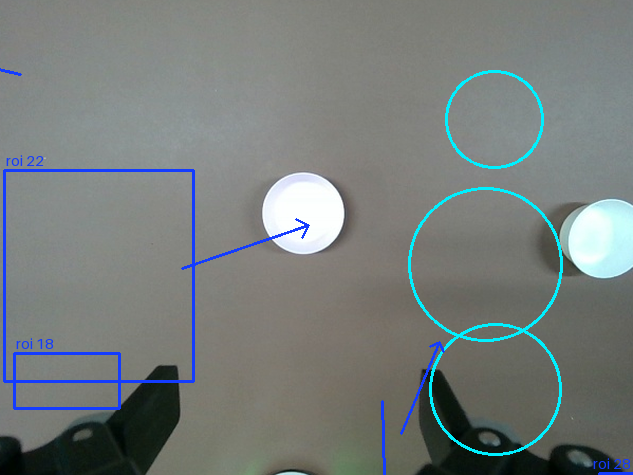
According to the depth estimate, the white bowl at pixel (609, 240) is sixty-two centimetres from the camera.
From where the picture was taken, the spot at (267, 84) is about sixty-two centimetres away.
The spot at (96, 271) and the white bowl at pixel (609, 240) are eighty-two centimetres apart.
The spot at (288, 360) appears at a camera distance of sixty-eight centimetres.
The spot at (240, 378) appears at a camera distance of sixty-nine centimetres.
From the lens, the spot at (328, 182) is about sixty-two centimetres away.
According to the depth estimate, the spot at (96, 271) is sixty-seven centimetres from the camera.
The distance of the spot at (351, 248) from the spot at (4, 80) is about fifty-nine centimetres.
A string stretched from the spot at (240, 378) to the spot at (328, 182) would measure thirty-six centimetres.
